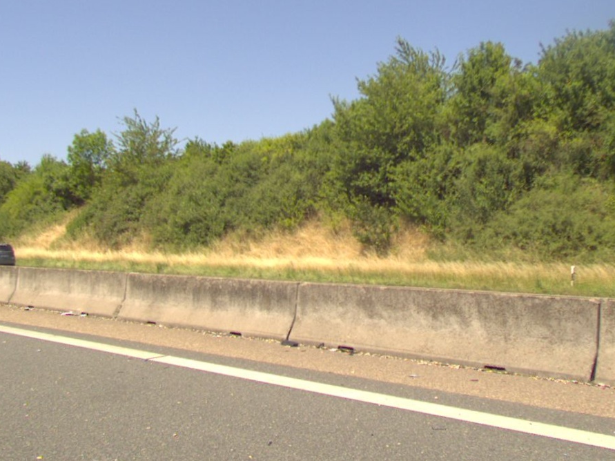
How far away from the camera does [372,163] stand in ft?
128

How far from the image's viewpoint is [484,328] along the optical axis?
7.64 m

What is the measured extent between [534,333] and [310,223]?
32.9 meters

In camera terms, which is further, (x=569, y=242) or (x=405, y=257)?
(x=405, y=257)

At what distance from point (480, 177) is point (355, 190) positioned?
25.6 feet

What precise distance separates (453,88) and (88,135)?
3253 cm

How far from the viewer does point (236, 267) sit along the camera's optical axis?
113ft

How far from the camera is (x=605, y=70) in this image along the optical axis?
1290 inches

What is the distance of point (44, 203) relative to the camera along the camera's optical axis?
61.3 meters

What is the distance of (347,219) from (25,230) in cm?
3377

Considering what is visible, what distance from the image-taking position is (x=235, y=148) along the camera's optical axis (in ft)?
155

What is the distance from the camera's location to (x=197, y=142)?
189ft

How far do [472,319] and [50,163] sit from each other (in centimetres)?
7670

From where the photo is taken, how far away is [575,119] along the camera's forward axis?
106 ft

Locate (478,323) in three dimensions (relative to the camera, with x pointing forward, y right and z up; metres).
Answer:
(7.65, 1.88, -1.00)

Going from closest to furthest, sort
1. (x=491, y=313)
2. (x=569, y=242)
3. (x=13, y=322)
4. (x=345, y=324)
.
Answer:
(x=491, y=313), (x=345, y=324), (x=13, y=322), (x=569, y=242)

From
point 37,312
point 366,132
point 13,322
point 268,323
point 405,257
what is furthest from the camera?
point 366,132

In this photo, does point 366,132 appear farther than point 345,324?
Yes

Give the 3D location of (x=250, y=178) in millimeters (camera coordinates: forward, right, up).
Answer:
(44492, -3688, 3292)

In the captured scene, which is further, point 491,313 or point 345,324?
point 345,324

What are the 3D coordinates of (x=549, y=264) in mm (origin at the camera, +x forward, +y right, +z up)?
(27119, 9399, -1303)

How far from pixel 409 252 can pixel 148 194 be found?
24.7 meters

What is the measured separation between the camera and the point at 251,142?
155 ft
